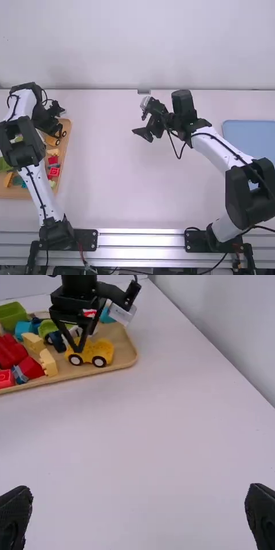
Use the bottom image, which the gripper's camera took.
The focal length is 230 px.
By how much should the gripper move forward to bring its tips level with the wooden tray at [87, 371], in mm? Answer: 363 millimetres
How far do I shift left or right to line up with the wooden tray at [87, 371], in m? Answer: left 0.103 metres
